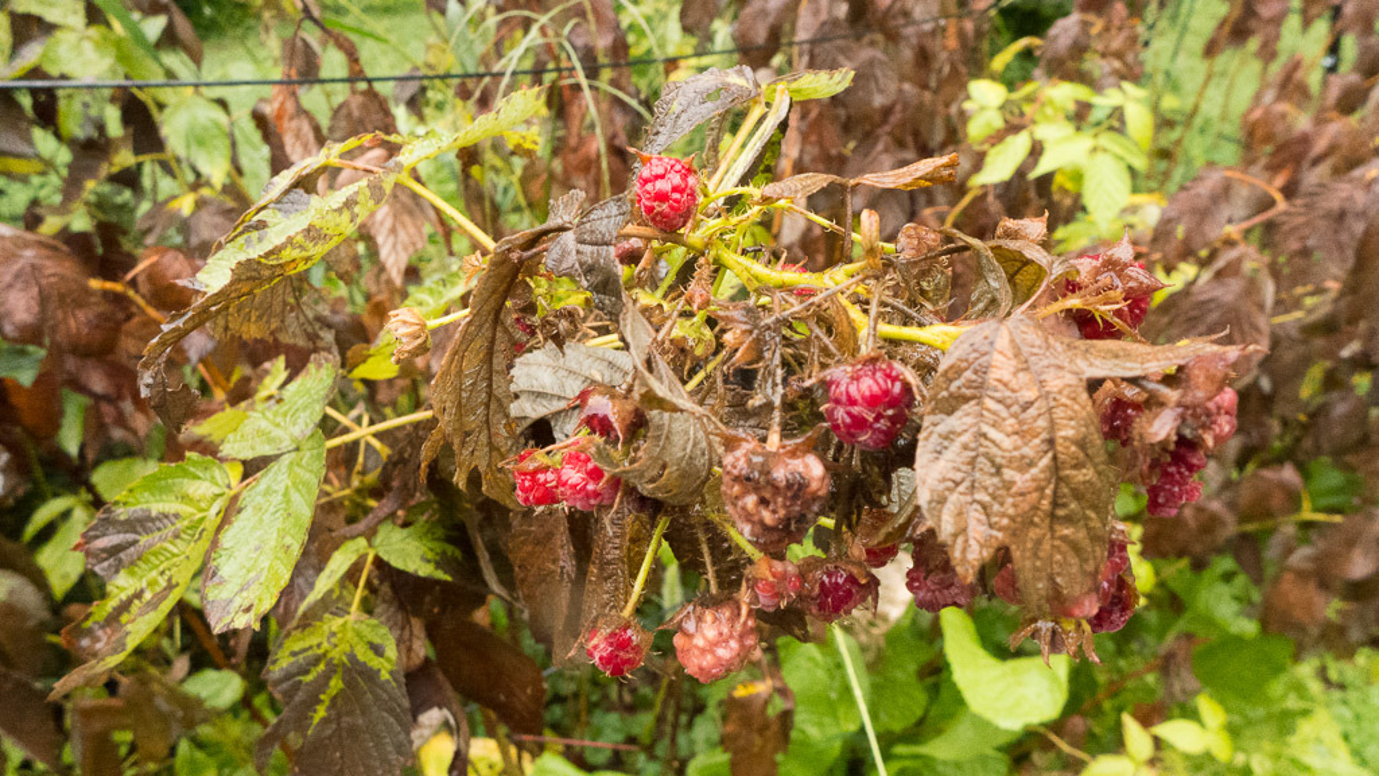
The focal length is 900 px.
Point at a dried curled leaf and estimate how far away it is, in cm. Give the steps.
Position in the image: (1016, 461)
Edges: (985, 324), (1051, 610)
Size in the image = √((1051 - 985)² + (610 - 324)²) = 294 px
Real size ≈ 5.1 cm
Distance from the camera = focal length × real size / size in the image = 900 × 5.1 / 294 = 15.6 cm
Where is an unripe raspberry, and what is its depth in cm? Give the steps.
Position in the image: (772, 492)
Edges: (731, 447), (807, 530)
Size in the image = √((807 - 731)² + (530 - 447)²) = 113 px
Real size ≈ 2.0 cm
Distance from the camera = focal length × real size / size in the image = 900 × 2.0 / 113 = 15.9 cm
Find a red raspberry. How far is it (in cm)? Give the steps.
Position in the image: (869, 403)
Edges: (854, 443), (884, 359)
Size in the image = √((884 - 854)² + (443 - 359)²) = 89 px
Real size ≈ 1.6 cm
Distance from the camera = focal length × real size / size in the image = 900 × 1.6 / 89 = 16.2 cm
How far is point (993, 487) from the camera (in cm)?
15.6
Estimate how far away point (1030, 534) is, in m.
0.156
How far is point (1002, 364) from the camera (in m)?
0.158
